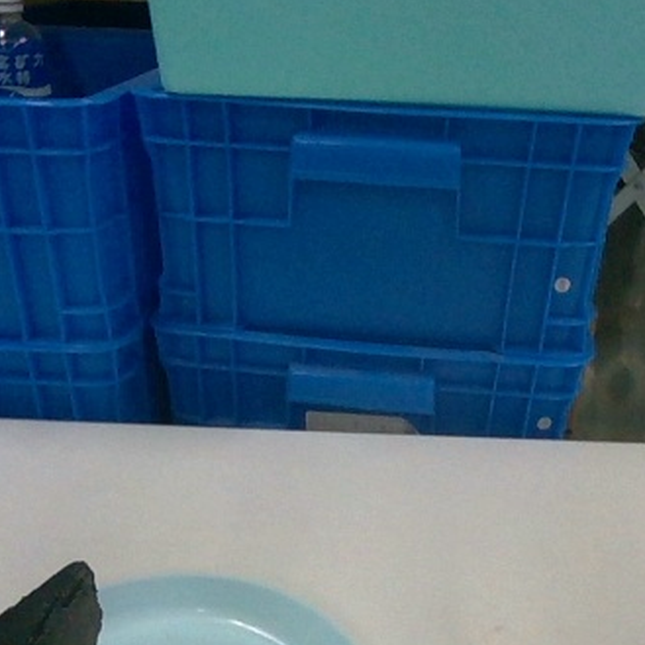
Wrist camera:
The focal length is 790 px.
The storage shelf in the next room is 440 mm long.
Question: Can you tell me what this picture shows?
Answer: A white tabletop with part of a pale blue round dish on it, in front of stacked blue plastic crates with a teal container on top and a bottle at the upper left.

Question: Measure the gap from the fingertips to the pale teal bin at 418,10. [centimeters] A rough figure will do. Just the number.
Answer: 42

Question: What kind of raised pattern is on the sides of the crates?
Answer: A grid of ribs

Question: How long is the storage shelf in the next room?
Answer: 440 mm

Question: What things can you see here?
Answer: Blue crates, teal container, bottle, white table, pale blue dish, dark gripper tip

